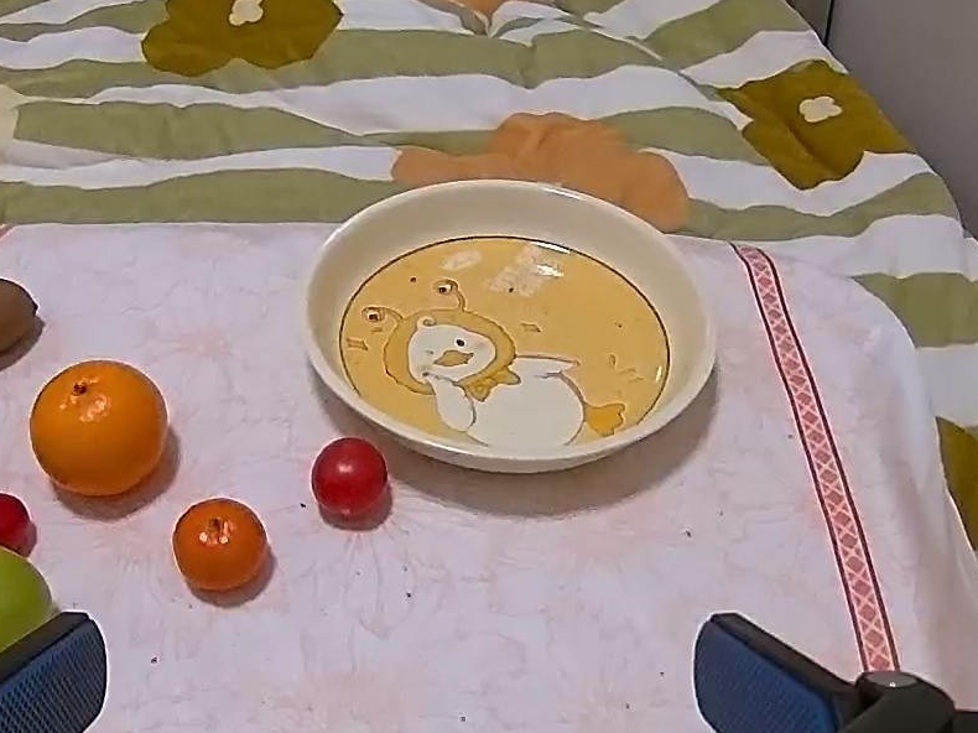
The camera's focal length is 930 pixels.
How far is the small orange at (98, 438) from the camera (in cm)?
39.3
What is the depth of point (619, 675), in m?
0.333
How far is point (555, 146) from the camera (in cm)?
88.7
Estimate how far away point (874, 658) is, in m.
0.331
